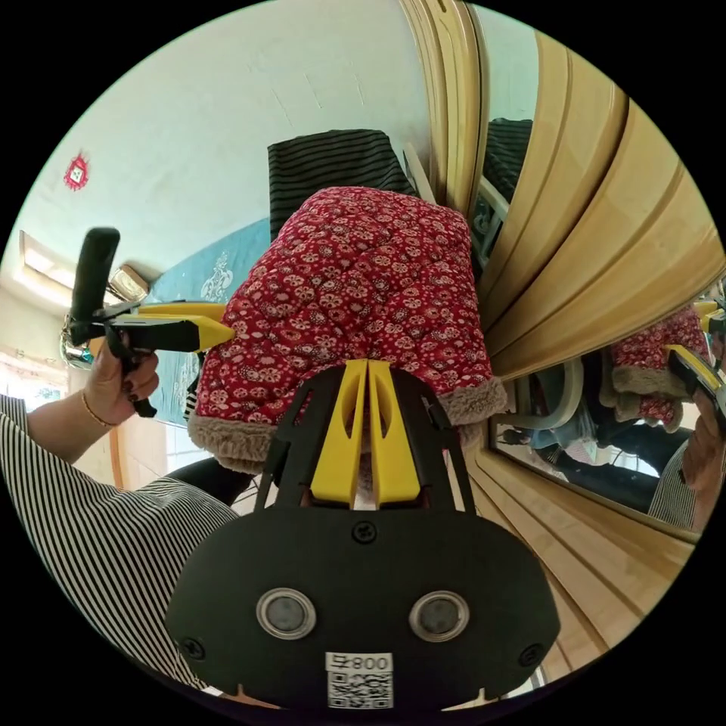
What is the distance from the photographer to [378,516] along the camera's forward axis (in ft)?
0.156

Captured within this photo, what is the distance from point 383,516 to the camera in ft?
0.156

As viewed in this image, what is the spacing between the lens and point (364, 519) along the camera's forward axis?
47 mm

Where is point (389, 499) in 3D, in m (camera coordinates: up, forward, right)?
(-0.041, 0.059, 0.007)

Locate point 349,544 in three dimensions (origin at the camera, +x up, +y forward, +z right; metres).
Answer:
(-0.043, 0.042, -0.004)

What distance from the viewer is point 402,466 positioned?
67 mm

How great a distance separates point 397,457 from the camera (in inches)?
2.74

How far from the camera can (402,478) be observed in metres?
0.064

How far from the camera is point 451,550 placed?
0.039 meters

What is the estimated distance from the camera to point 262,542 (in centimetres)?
3.9

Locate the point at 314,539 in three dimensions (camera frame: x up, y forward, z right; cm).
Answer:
(-4.3, 4.2, -1.3)

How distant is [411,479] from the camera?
63mm
